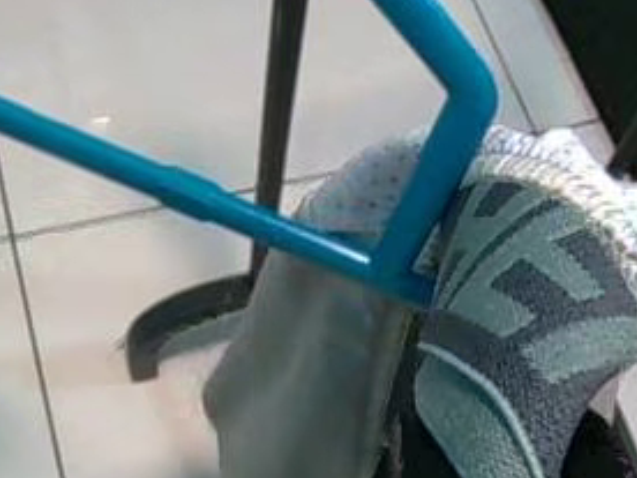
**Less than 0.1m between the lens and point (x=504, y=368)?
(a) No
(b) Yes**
b

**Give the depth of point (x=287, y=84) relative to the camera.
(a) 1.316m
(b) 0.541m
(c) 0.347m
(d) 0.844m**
b

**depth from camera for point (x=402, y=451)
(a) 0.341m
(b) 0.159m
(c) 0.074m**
c

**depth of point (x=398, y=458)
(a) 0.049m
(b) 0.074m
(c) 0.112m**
b

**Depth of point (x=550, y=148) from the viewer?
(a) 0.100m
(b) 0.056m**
a

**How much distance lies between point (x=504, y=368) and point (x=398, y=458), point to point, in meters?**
0.011m

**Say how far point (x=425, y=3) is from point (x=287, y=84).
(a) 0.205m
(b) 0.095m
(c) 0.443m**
c

